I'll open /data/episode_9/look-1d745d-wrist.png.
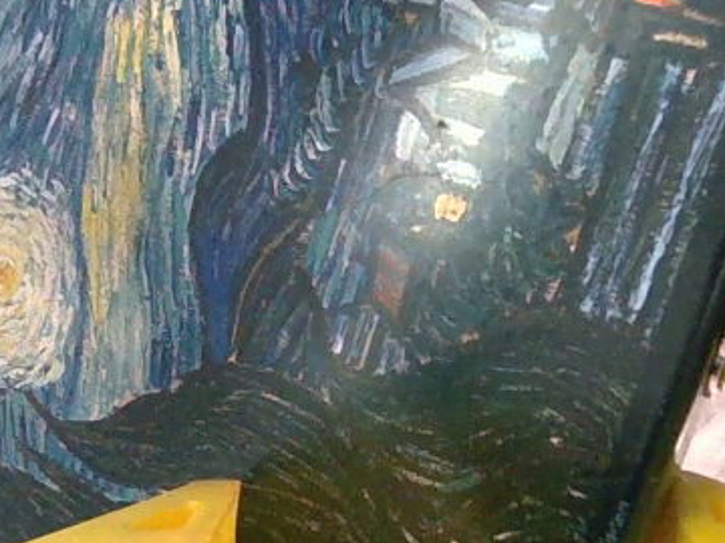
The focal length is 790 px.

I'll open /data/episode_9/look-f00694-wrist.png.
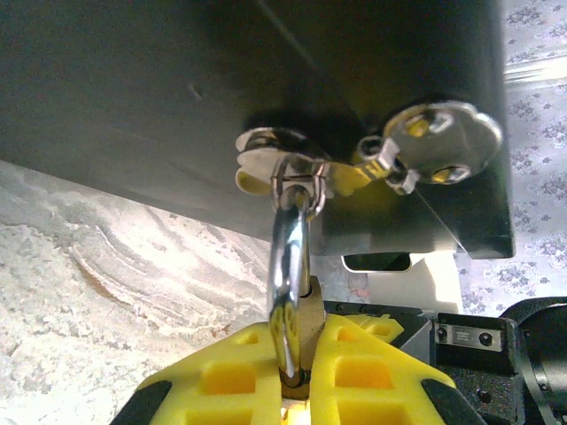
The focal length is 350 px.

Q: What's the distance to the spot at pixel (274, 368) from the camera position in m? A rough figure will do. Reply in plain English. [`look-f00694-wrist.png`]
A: As far as I can tell, the spot at pixel (274, 368) is 0.07 m from the camera.
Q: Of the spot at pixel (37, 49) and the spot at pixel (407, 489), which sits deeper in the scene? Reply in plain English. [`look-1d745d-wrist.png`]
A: Comparing the spot at pixel (37, 49) with the spot at pixel (407, 489), the object at greater depth is the spot at pixel (37, 49).
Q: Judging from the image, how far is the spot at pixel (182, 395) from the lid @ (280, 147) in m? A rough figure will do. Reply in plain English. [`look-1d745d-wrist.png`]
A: Between the spot at pixel (182, 395) and the lid @ (280, 147), the distance is 0.03 m.
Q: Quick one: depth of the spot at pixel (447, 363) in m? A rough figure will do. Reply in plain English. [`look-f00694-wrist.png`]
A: The range from the camera to the spot at pixel (447, 363) is 0.16 m.
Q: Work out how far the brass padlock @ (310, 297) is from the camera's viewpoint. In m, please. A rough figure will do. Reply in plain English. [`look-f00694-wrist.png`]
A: The brass padlock @ (310, 297) lies at roughly 0.09 m from the camera.
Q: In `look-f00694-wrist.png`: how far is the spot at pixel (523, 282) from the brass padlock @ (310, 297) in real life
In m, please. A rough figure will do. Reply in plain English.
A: The 3D distance between the brass padlock @ (310, 297) and the spot at pixel (523, 282) comes to 0.69 m.
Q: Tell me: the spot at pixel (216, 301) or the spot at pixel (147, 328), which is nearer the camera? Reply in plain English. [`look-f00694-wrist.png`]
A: Between the spot at pixel (216, 301) and the spot at pixel (147, 328), the lens is nearest to the spot at pixel (147, 328).
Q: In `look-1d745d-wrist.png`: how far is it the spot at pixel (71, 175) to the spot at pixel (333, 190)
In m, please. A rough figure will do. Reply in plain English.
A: The spot at pixel (71, 175) and the spot at pixel (333, 190) sit about 0.04 m from each other.
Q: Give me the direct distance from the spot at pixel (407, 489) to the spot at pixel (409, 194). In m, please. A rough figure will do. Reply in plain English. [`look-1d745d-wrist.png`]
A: The straight-line distance between the spot at pixel (407, 489) and the spot at pixel (409, 194) is 0.03 m.
